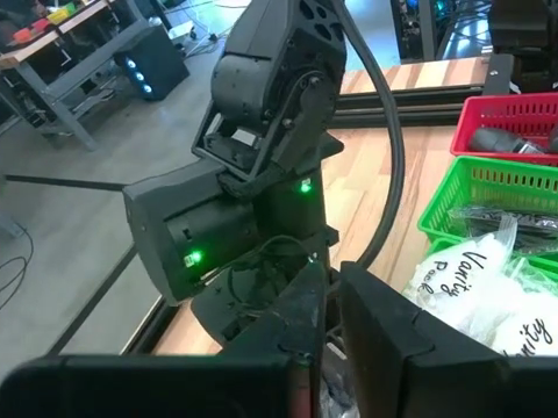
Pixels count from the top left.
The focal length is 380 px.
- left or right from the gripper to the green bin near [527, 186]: Right.
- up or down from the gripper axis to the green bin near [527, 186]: Down.
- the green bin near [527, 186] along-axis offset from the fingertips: 27 centimeters.
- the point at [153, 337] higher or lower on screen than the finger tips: Lower.
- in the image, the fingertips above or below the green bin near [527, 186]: Below.
